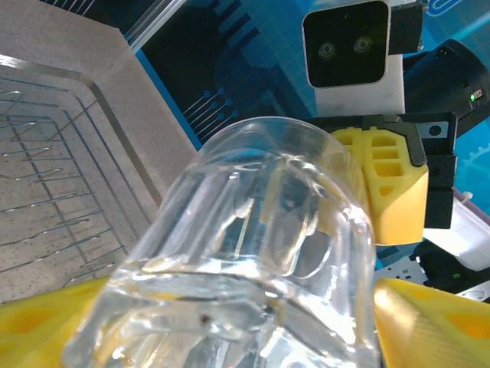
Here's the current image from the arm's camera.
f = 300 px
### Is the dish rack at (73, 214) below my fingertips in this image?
no

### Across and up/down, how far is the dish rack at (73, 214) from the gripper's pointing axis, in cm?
24.8 to the left, 15.5 down

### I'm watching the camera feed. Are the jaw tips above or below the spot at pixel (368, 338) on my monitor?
above

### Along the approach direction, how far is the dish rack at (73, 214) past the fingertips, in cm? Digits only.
28.0

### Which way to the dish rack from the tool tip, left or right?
left

